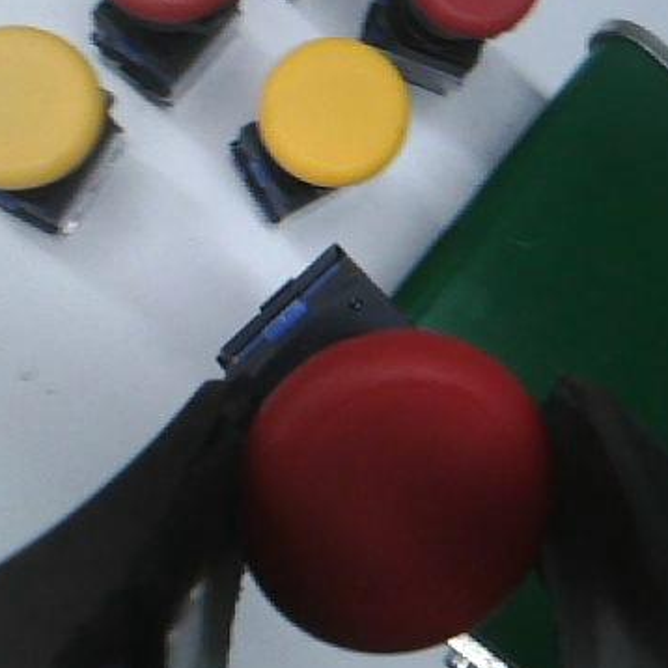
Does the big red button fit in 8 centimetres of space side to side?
Yes.
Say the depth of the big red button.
10.8 centimetres.
